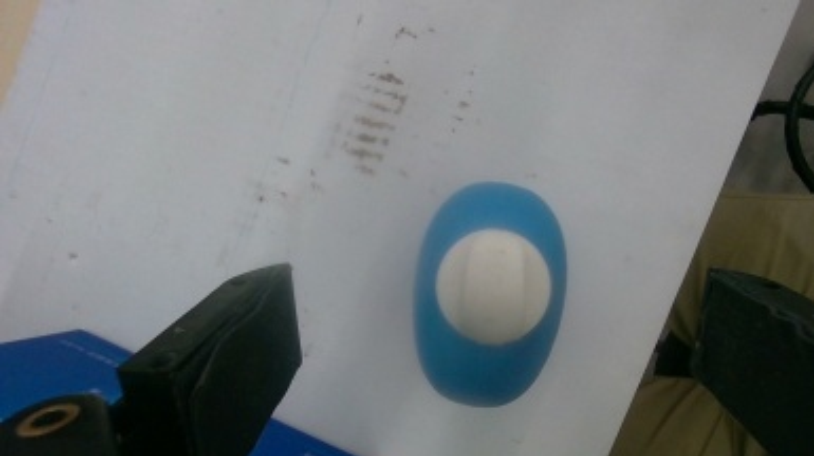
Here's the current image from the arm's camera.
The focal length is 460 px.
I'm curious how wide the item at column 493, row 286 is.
Around 3.2cm
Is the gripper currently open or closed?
The gripper is open.
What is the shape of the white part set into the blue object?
Round, roughly circular
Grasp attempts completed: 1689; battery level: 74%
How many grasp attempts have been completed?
1689 grasp attempts
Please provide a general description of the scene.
A smooth blue object with a white centre rests on a white surface marked with brown smudges, between two dark gripper fingers. A bright blue item lies at the lower left. Tan fabric and a dark cable are visible at the right.
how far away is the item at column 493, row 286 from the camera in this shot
Around 12.6cm
